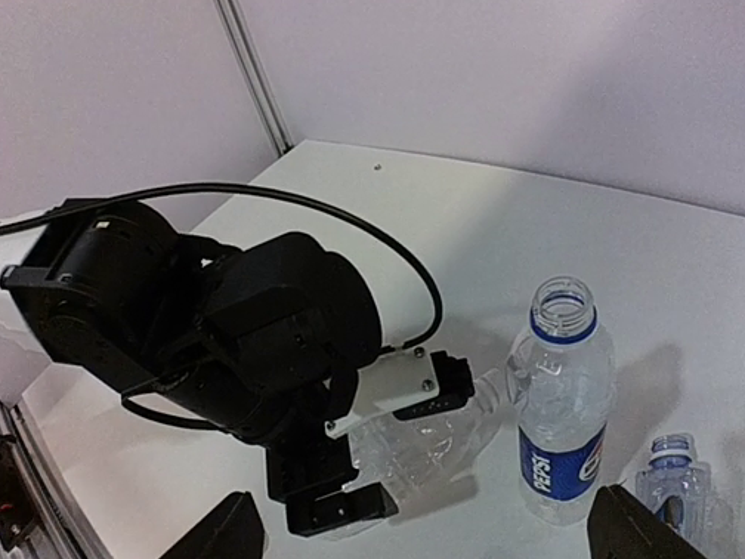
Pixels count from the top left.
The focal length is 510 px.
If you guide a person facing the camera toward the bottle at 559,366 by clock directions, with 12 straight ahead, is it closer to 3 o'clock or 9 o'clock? 9 o'clock
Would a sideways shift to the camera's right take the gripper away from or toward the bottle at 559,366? toward
